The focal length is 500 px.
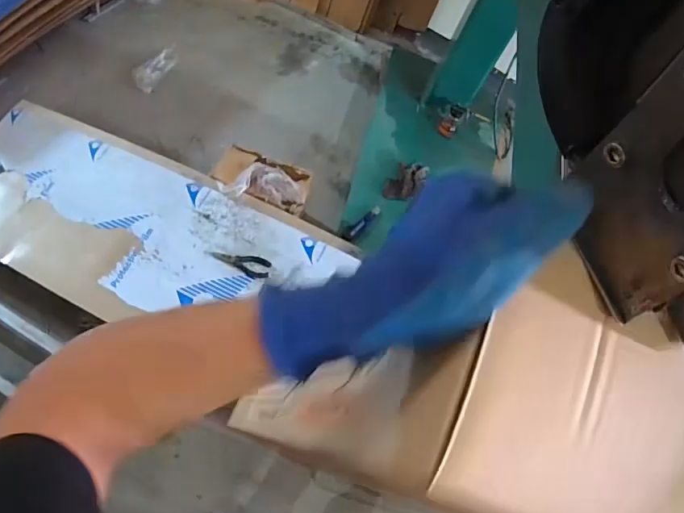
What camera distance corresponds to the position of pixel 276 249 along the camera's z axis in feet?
4.23

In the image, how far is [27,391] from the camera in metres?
0.23

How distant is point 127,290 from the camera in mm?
1156

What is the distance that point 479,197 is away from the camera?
21.7 cm

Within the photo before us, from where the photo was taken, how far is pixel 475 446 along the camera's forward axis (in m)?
0.20

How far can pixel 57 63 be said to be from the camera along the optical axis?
65.62 inches
